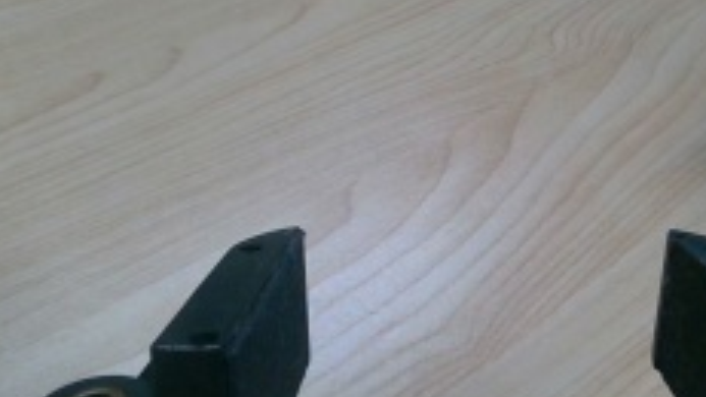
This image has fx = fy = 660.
Input: Guess how far the spot at x=423, y=230 is from the lens. Measure in cm. Just the number.
Output: 24.4
Input: Guess how far the spot at x=386, y=261 is from the lens. Measure in cm. Just the number.
Output: 23.4
Input: Guess how far the spot at x=496, y=346 is from the lens. Measure in cm. Just the number.
Output: 21.8
Input: Guess how far the spot at x=539, y=221 is from the lens. Measure in cm. Just the number.
Output: 25.5
Input: Guess how far the spot at x=692, y=334 is from the lens. Measure in cm. Just the number.
Output: 8.7
Input: Guess how far the spot at x=456, y=90 is from the lens. Measure in cm. Just the number.
Output: 29.5
